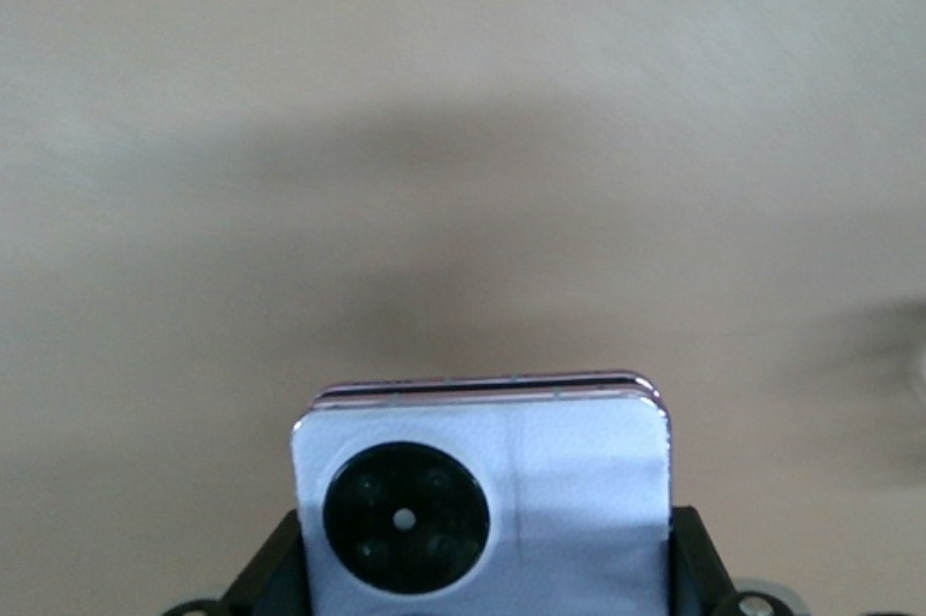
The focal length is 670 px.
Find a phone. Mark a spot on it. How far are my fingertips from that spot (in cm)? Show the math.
Where the fingertips would meet: at (493, 525), depth ~ 16.4 cm
Phone: at (486, 517), depth ~ 12.6 cm
Ahead = object depth - fingertip depth = 12.6 - 16.4 = -3.8 cm
Right of the fingertips ~ 0.1 cm
Down from the fingertips ~ -1.5 cm
Distance = sqrt(ahead**2 + right**2 + down**2) = sqrt((-3.8)**2 + 0.1**2 + (-1.5)**2) = 4.1 cm
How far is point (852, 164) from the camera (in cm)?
30.4
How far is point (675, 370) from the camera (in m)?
0.333
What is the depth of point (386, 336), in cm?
33.3
